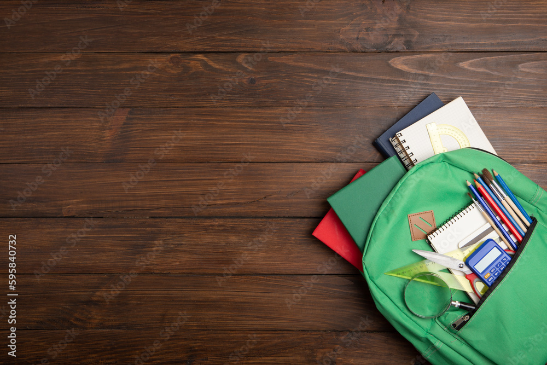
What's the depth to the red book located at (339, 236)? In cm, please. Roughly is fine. Approx. 72 centimetres
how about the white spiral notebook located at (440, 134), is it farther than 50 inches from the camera No
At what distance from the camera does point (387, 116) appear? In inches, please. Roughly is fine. Approx. 30 inches
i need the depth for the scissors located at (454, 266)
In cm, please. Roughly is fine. Approx. 64 centimetres
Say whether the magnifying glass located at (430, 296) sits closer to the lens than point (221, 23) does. Yes
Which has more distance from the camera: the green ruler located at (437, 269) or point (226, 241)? Point (226, 241)
